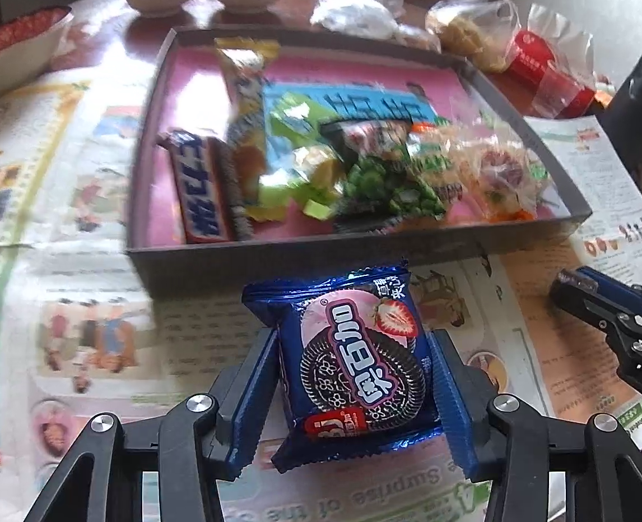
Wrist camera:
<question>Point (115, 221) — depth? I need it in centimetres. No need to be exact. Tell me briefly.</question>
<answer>The camera sees point (115, 221) at a depth of 17 cm.</answer>
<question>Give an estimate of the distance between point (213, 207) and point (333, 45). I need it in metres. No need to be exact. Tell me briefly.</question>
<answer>Between point (213, 207) and point (333, 45), the distance is 0.23 m.</answer>
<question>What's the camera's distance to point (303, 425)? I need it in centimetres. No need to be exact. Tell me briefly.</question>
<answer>Seen from the camera, point (303, 425) lies at a depth of 10 cm.</answer>
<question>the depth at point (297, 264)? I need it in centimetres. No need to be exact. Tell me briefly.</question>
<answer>Looking through the camera, point (297, 264) is about 15 cm away.</answer>
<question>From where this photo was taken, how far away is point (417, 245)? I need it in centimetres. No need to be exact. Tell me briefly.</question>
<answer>The estimated depth of point (417, 245) from the camera is 16 cm.</answer>
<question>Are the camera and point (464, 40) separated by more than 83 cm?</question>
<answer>no</answer>
